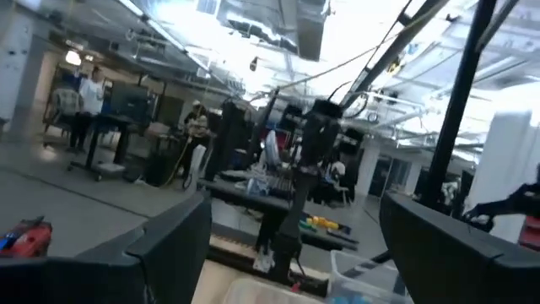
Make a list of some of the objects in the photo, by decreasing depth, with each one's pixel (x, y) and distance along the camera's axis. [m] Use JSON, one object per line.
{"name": "white column", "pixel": [415, 169], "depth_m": 4.803}
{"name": "black computer monitor", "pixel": [132, 101], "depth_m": 4.650}
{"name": "black desk", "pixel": [122, 123], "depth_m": 4.633}
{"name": "white column", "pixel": [15, 44], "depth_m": 4.532}
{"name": "black computer monitor", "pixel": [467, 178], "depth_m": 4.311}
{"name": "white column", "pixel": [510, 156], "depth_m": 3.870}
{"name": "red object", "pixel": [35, 241], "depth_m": 1.507}
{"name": "yellow tool", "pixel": [314, 220], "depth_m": 1.462}
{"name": "clear plastic bin", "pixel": [353, 279], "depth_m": 0.667}

